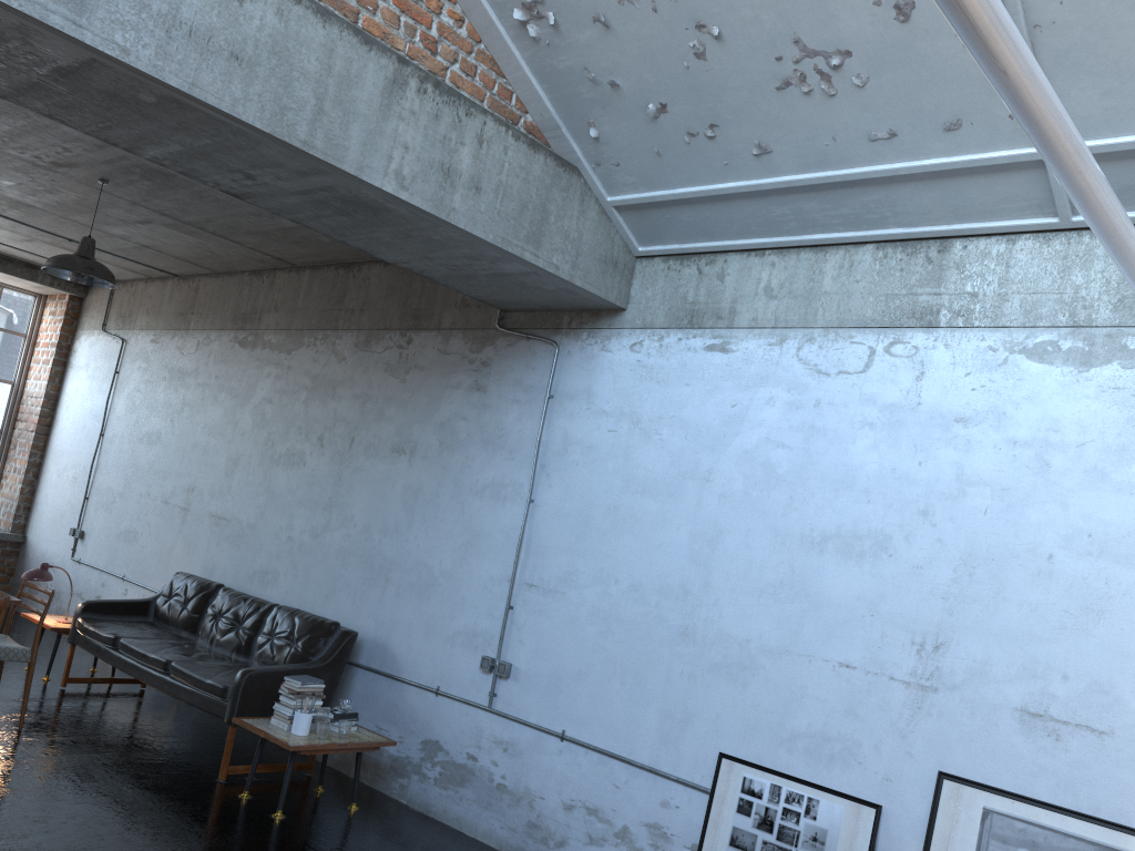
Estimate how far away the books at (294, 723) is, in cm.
625.1
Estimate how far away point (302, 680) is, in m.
6.29
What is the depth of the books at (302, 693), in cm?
628.7
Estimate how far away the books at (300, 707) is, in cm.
628.0
